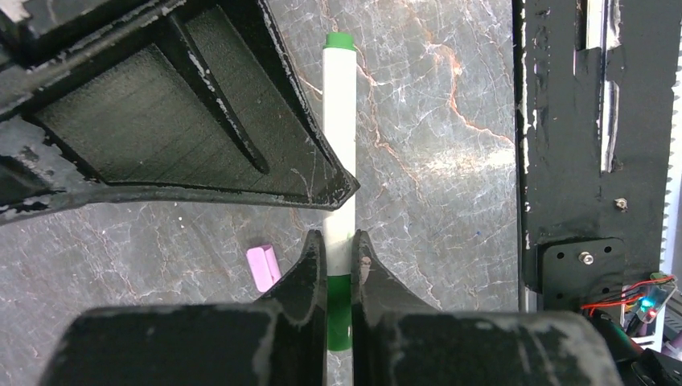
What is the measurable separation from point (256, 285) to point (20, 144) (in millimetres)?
252

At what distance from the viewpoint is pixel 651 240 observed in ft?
0.977

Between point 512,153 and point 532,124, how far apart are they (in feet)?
0.090

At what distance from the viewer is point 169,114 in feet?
0.286

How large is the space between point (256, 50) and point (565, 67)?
26.3 centimetres

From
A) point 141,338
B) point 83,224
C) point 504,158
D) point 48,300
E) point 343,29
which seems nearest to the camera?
point 141,338

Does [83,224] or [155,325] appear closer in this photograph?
[155,325]

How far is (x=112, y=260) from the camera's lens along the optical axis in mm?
314

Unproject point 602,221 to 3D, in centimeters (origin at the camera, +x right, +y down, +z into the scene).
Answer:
(21.9, 2.3, 29.4)

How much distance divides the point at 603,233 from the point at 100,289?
456 millimetres

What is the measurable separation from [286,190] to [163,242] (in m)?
0.248

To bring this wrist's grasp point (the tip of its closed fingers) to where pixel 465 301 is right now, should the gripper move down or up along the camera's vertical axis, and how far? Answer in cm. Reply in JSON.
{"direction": "down", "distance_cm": 8.1}

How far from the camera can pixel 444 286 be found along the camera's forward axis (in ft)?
1.040

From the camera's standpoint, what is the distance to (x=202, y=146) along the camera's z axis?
3.68 inches

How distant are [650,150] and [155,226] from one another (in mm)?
419

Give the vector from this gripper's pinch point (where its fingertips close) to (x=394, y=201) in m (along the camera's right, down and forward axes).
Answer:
(0.043, -0.012, 0.147)

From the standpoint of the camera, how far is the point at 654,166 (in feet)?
0.922

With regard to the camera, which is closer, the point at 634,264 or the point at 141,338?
the point at 141,338

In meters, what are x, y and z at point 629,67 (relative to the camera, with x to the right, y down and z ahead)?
(0.215, -0.096, 0.262)

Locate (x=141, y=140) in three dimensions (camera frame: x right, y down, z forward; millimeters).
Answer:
(-50, -13, 83)

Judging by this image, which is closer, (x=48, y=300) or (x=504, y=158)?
(x=504, y=158)

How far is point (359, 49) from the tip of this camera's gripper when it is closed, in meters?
0.173

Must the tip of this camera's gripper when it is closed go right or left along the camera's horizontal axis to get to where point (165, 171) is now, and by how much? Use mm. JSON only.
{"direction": "left", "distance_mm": 44}

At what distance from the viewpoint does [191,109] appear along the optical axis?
91mm

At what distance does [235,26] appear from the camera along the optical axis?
0.094 meters

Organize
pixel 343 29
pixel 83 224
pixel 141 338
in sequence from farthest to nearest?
pixel 83 224, pixel 343 29, pixel 141 338

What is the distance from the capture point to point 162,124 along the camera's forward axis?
8.6 centimetres
